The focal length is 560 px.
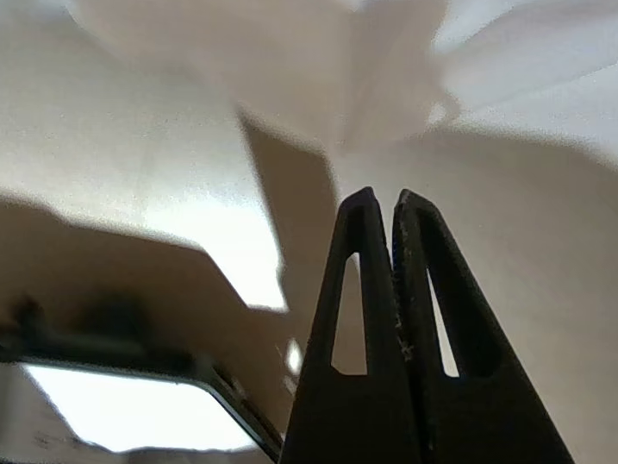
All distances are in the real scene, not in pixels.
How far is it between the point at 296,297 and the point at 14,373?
0.38 m

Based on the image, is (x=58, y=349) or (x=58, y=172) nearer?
(x=58, y=349)

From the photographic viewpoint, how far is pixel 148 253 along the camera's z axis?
758 mm

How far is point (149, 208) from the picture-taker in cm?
74.1

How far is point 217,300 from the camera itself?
2.575 ft

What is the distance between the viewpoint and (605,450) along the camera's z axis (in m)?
0.91

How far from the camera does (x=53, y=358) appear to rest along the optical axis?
516 millimetres

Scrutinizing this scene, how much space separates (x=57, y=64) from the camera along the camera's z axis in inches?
26.34

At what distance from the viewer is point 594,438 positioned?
903mm

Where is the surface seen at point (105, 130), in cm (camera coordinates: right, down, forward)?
(-24.6, -12.4, 69.8)

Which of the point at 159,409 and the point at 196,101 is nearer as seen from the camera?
the point at 159,409

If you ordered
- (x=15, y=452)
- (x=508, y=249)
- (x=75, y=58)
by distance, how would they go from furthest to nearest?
1. (x=508, y=249)
2. (x=75, y=58)
3. (x=15, y=452)

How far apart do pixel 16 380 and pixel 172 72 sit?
0.38m

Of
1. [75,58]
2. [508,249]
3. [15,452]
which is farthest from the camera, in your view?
[508,249]

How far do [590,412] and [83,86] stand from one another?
2.958ft

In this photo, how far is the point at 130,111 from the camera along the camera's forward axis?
68.9 cm

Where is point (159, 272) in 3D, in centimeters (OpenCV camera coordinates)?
(-19.9, 5.5, 76.7)

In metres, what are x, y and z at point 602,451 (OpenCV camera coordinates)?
(0.502, 0.376, 0.911)

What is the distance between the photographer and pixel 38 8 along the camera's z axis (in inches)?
26.12

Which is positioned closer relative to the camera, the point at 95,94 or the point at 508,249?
the point at 95,94

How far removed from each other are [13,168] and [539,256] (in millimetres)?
730

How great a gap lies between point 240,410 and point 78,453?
15.0 cm

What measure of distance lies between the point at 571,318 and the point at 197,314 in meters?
0.57
